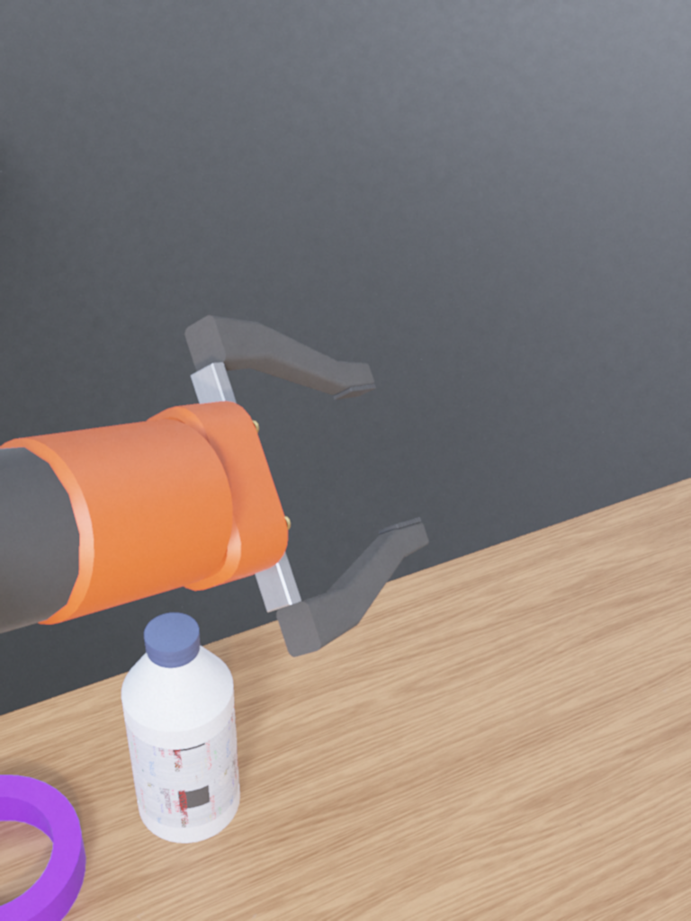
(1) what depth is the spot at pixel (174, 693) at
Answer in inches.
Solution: Approximately 24.8 in
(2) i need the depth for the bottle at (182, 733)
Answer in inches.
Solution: Approximately 24.9 in
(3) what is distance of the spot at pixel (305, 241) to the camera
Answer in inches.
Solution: Approximately 107.6 in
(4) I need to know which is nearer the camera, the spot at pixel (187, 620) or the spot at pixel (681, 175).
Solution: The spot at pixel (187, 620)
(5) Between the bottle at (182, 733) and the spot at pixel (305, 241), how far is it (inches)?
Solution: Approximately 87.0 in
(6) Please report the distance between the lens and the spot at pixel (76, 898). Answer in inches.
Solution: Approximately 26.2 in
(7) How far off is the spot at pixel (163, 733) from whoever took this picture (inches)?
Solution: Approximately 24.9 in
